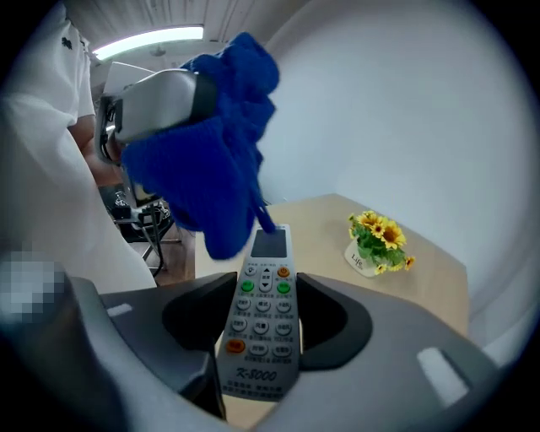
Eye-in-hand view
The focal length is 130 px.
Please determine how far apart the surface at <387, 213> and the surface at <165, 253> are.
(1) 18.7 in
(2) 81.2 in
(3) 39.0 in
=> (2)
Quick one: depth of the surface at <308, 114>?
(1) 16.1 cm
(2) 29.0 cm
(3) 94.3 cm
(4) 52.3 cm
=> (3)
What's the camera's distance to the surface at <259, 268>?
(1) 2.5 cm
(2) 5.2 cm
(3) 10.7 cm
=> (3)
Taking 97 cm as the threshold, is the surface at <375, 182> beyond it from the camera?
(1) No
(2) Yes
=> (1)
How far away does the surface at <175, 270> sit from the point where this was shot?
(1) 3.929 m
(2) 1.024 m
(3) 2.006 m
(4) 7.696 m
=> (2)
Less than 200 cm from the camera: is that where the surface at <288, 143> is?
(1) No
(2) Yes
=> (2)
